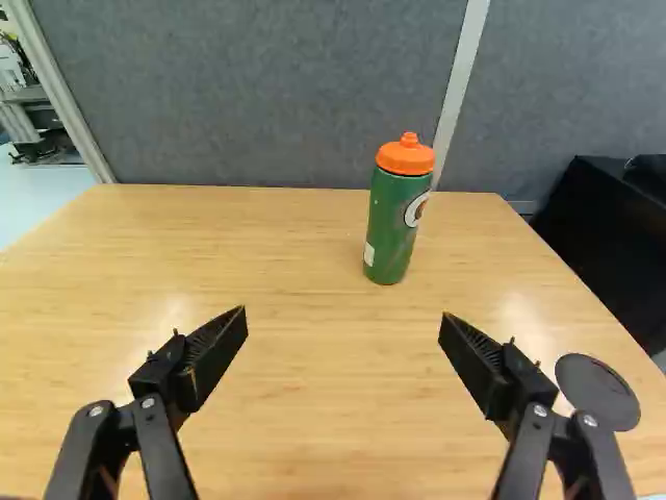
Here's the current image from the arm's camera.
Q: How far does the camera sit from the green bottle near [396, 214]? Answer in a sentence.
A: The green bottle near [396, 214] sits about 12.6 inches away.
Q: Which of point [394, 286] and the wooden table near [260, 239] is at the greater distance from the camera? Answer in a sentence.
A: I'd go with the wooden table near [260, 239].
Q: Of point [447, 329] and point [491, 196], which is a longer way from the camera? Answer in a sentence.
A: It would be point [491, 196].
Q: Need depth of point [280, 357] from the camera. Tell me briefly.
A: 12.3 inches, roughly.
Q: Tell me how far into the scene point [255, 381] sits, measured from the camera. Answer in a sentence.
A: I'd estimate 11.4 inches.
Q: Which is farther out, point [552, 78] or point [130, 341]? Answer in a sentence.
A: Point [552, 78], it's more distant.
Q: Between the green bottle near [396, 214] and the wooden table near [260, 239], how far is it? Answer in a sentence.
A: It's about 11.2 inches.
